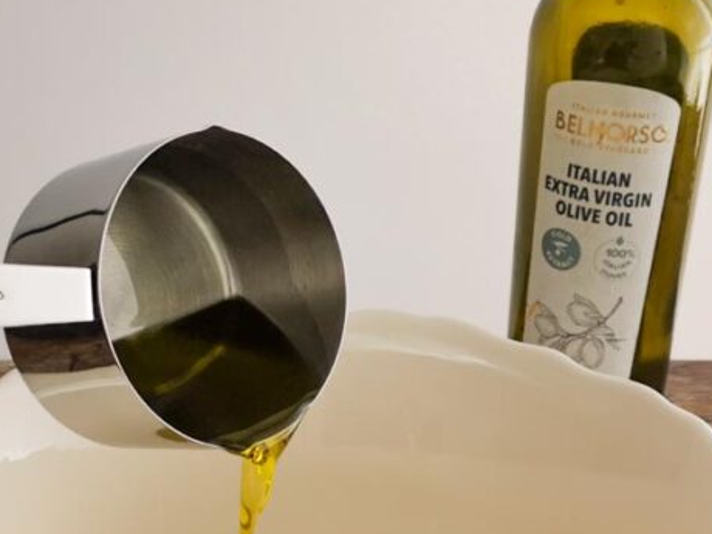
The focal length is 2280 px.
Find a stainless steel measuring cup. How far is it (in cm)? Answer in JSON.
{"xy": [174, 296], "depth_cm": 64.6}
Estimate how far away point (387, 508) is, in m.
0.720
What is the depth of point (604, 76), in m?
0.714
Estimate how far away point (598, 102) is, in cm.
70.6
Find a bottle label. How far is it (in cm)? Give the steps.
Position in the image: (596, 220)
Endpoints: (581, 362), (615, 84)
Span in the image = sqrt((615 - 581)^2 + (362 - 84)^2) = 280 px
True span ≈ 8.9 cm
Depth = focal length * true span / span in the image = 2280 * 8.9 / 280 = 72.5 cm
